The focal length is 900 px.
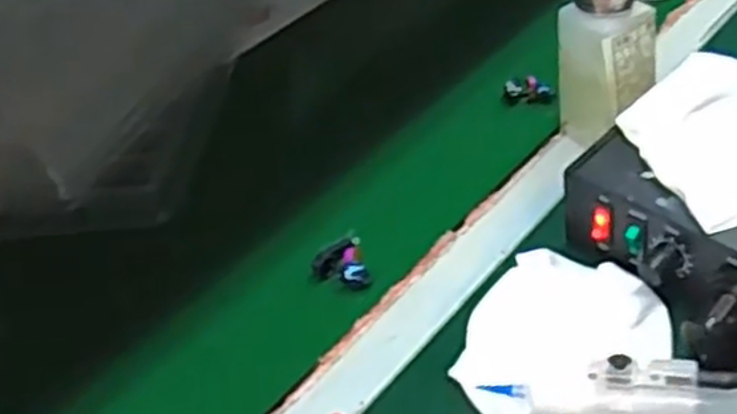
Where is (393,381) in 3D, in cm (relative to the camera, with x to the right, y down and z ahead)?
(1.6, 9.5, 49.8)

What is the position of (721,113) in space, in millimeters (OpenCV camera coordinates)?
(217, -57, 523)

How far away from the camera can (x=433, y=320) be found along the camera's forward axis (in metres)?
0.530

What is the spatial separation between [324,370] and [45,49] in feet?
1.076

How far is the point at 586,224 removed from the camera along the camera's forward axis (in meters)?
0.523

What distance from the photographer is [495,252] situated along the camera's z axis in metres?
0.556

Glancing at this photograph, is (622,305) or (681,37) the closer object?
(622,305)

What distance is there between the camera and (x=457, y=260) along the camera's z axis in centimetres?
55.8

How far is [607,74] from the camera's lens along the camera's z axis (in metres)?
0.558

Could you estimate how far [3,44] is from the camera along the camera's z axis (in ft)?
2.252

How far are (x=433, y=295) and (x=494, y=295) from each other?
43mm

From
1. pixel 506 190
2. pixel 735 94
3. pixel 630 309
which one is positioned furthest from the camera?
pixel 506 190

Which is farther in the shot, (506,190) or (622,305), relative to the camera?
(506,190)

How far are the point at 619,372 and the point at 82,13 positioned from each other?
48.2 cm

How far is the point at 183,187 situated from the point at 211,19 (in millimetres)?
144

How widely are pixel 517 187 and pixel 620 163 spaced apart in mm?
100

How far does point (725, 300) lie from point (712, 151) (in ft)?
0.316

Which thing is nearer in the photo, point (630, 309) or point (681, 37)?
point (630, 309)

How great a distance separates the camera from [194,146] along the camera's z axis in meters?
0.692

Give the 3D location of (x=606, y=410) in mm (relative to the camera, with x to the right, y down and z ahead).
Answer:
(117, 100, 431)

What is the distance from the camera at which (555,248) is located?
0.542 meters

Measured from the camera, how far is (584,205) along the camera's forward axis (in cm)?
51.9

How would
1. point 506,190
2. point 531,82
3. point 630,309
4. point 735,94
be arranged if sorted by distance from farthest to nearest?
point 531,82, point 506,190, point 735,94, point 630,309
